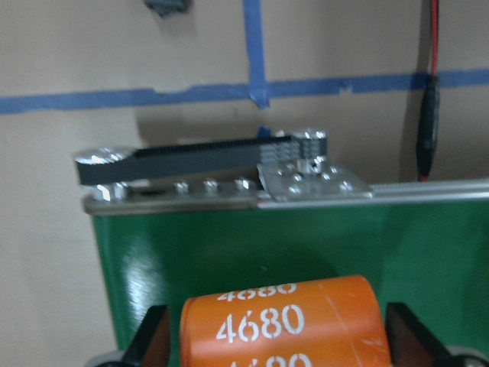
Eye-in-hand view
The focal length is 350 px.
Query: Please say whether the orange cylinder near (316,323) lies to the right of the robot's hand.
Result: yes
